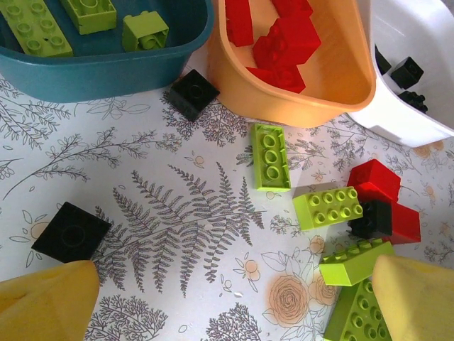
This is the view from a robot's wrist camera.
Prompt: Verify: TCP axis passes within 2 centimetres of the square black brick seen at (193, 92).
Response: No.

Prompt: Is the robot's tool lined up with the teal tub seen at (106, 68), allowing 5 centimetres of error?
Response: No.

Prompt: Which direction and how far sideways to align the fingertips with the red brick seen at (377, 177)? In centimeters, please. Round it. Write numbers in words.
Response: Right: fifteen centimetres.

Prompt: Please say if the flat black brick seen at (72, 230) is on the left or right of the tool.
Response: Left.

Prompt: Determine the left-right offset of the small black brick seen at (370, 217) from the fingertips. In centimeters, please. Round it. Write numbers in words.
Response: Right: thirteen centimetres.

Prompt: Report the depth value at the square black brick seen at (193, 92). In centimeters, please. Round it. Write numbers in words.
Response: Twenty-three centimetres.

